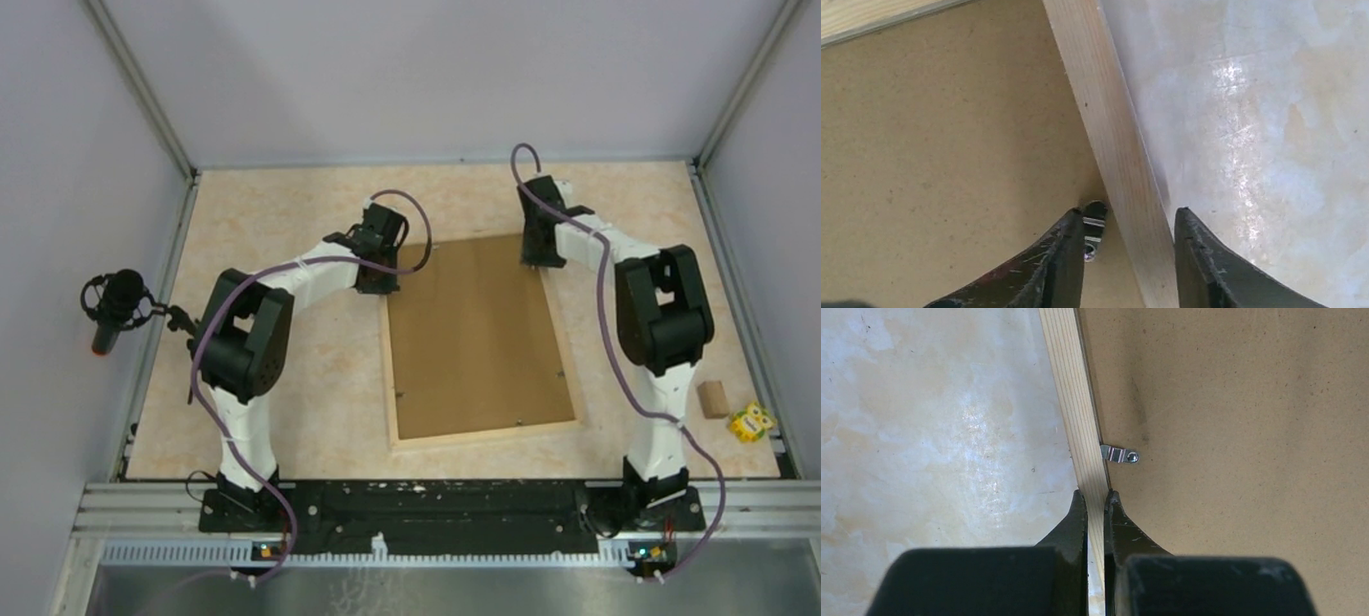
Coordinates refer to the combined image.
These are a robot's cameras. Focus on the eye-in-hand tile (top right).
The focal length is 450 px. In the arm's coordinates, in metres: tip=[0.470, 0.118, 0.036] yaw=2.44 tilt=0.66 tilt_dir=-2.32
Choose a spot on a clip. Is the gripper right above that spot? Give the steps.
Clip: pixel (1094, 220)
Going straight down, the gripper lands at: (1129, 217)
Gap right in the picture ≈ -0.012 m
Gap up in the picture ≈ -0.003 m
Picture right, in the arm's axes = (cos(yaw), sin(yaw)) = (cos(2.44), sin(2.44)) = (-0.764, 0.645)
Picture up, in the arm's axes = (-sin(yaw), cos(yaw)) = (-0.645, -0.764)
Move = gap right × picture right + gap up × picture up = -0.012 × (-0.764, 0.645) + (-0.003) × (-0.645, -0.764) = (0.011, -0.005) m
New position = tip + move = (0.470, 0.118) + (0.011, -0.005) = (0.481, 0.113) m
Length of the move = √(0.011² + (-0.005)²) = 0.012 m
Lined up (within 0.02 m)? 0.012 < 0.02, so yes
